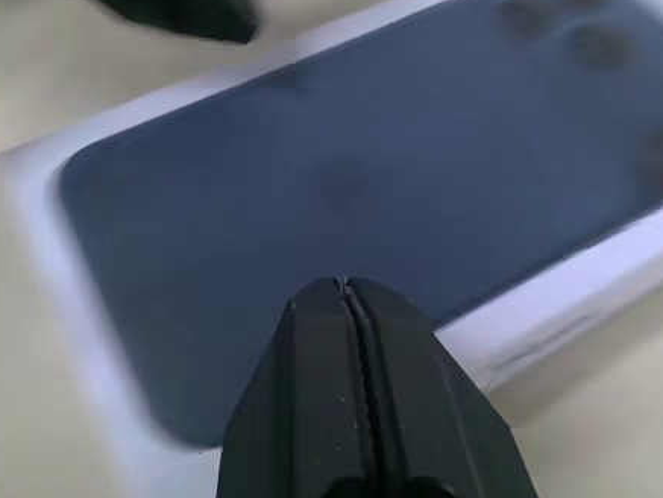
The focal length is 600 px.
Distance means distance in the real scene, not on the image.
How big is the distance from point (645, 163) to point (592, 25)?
1.55 inches

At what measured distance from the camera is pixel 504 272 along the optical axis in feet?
0.402

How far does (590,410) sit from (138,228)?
0.097m

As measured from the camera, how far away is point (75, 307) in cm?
10.6

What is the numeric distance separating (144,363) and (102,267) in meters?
0.021

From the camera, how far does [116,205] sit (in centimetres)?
11.4

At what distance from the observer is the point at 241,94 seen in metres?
0.131

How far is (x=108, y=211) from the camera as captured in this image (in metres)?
0.113

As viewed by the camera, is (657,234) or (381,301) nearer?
(381,301)

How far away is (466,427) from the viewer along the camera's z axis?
0.065 m

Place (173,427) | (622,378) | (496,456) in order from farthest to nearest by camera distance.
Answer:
(622,378) > (173,427) > (496,456)

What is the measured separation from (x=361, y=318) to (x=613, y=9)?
4.95 inches

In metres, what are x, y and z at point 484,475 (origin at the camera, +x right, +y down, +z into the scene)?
(0.015, 0.023, 0.061)

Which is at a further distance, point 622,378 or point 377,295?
point 622,378

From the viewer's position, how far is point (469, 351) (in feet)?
0.386

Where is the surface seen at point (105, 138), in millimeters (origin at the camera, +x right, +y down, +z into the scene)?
(-48, -24, 125)

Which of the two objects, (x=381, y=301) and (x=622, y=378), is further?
(x=622, y=378)

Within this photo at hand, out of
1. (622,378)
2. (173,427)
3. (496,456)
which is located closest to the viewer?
(496,456)

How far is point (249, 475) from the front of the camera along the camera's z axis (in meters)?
0.060

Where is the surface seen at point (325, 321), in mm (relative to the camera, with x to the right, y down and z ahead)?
(-1, 9, 77)

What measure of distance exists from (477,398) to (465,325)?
4.9cm

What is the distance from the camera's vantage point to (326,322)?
0.077 m
